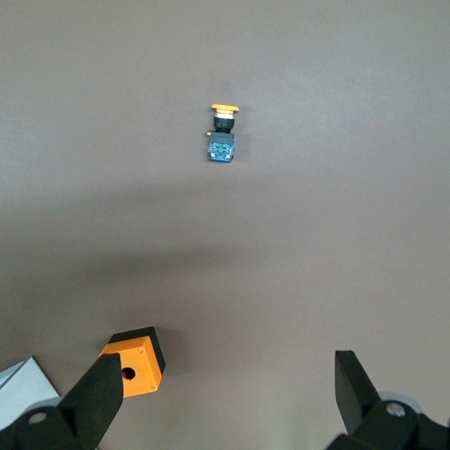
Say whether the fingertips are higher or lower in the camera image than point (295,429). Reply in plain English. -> In the camera image, the fingertips appear higher than point (295,429).
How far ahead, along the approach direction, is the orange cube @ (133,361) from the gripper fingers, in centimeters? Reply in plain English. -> The remaining forward travel before the fingers are even with the orange cube @ (133,361) is 35.5 cm.
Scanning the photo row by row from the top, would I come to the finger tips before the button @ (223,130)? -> No.
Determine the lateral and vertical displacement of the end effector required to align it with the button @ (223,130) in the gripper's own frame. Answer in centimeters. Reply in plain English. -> The sideways and vertical offset from the gripper's axis to the button @ (223,130) is 2.6 cm to the left and 15.3 cm up.
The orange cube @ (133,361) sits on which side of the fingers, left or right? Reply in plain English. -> The side of the gripper that the orange cube @ (133,361) is on is the left.
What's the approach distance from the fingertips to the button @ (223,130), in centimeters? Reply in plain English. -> Along the gripper's pointing direction, the button @ (223,130) lies ahead of the fingertips by 36.7 cm.
